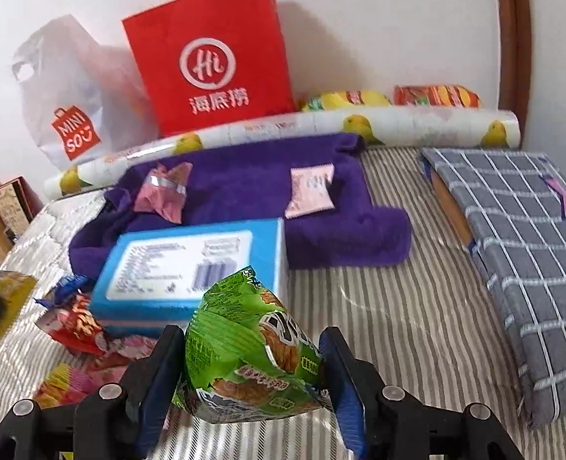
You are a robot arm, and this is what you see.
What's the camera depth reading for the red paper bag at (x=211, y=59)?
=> 403 mm
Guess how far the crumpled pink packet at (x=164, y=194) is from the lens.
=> 345 mm
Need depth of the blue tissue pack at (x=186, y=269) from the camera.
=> 219 mm
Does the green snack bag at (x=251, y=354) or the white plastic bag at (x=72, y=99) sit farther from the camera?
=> the white plastic bag
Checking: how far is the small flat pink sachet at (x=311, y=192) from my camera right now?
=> 339 mm
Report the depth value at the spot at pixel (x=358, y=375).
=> 83 mm
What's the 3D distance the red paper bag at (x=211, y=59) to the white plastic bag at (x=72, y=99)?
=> 246 mm
